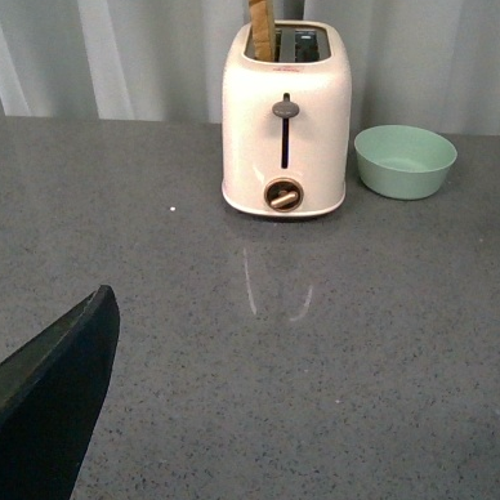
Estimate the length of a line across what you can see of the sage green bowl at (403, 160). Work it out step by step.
Physical span ≈ 11.2 cm
Edges: (357, 162), (454, 162)
Span in pixels = 454 − 357 = 97 px
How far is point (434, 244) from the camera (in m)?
0.53
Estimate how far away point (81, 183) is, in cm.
62.7
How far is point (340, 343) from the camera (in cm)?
41.1
